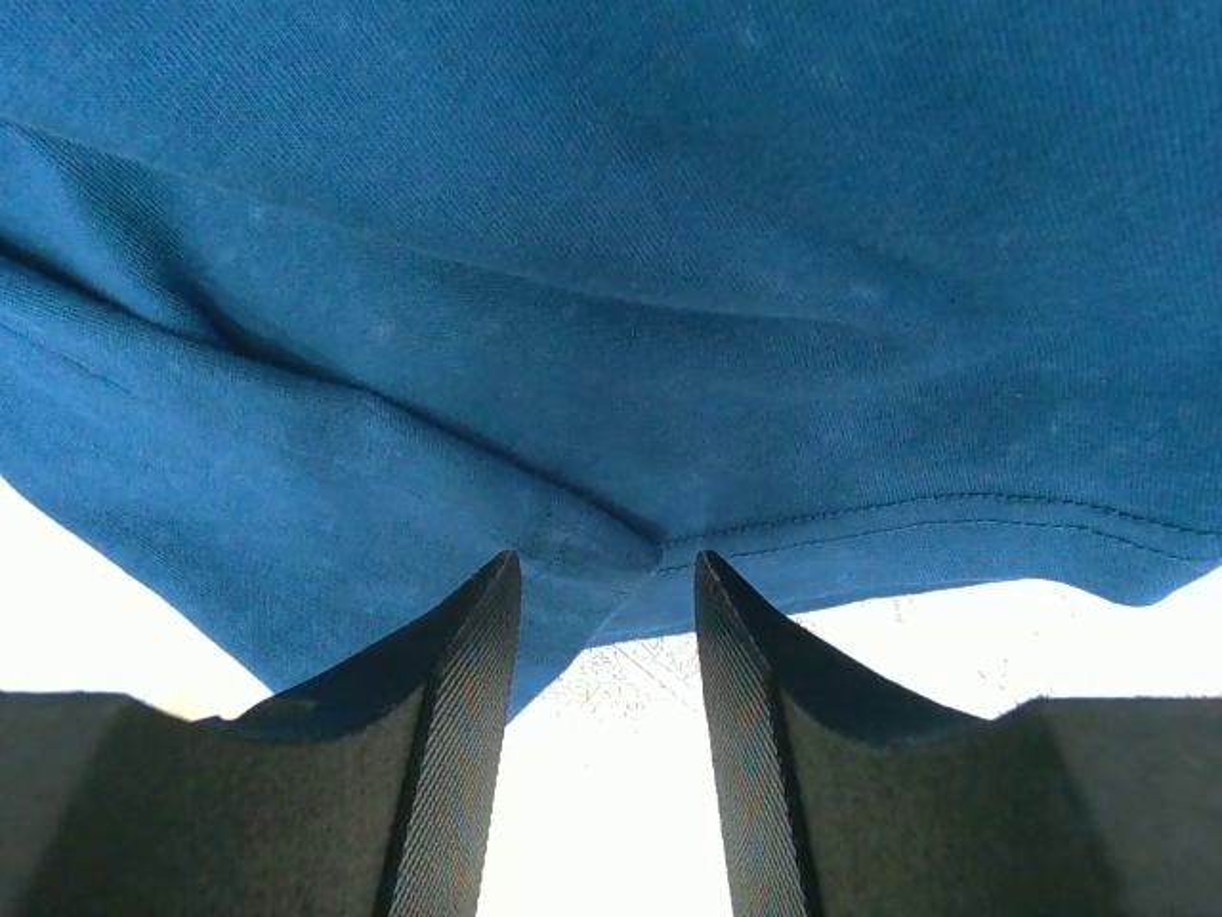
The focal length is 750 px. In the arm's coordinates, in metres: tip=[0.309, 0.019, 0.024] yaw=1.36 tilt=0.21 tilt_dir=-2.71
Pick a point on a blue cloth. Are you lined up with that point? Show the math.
Blue cloth: pixel (388, 295)
Going straight down, the gripper lands at: (612, 523)
Gap right in the picture ≈ -0.039 m
Gap up in the picture ≈ 0.050 m
Picture right, in the arm's axes = (cos(yaw), sin(yaw)) = (cos(1.36), sin(1.36)) = (0.209, 0.978)
Picture up, in the arm's axes = (-sin(yaw), cos(yaw)) = (-0.978, 0.209)
Move = gap right · picture right + gap up · picture up = -0.039 · (0.209, 0.978) + 0.050 · (-0.978, 0.209) = (-0.057, -0.028) m
Target = tip + move = (0.309, 0.019) + (-0.057, -0.028) = (0.252, -0.009) m
Distance to move = √((-0.057)² + (-0.028)²) = 0.064 m
Lined up (within 0.02 m)? 0.064 ≥ 0.02, so no
